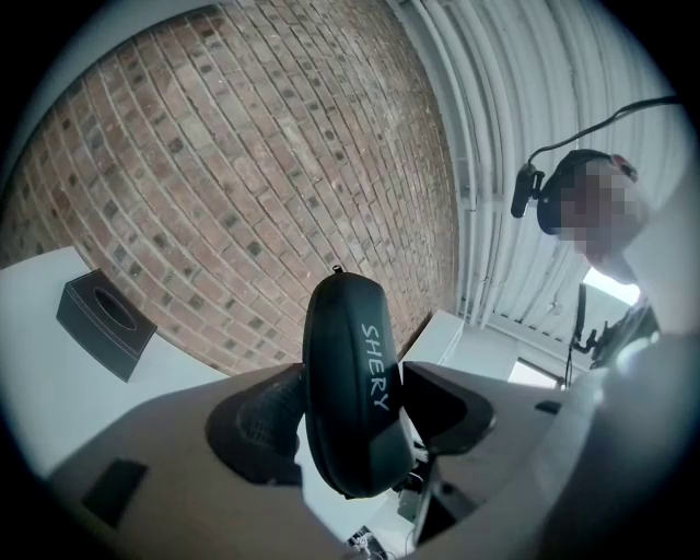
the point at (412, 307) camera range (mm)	1191
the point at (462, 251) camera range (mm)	1523
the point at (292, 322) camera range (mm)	603
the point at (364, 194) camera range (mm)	620
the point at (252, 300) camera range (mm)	484
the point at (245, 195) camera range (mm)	380
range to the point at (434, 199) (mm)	951
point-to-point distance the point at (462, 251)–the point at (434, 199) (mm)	866
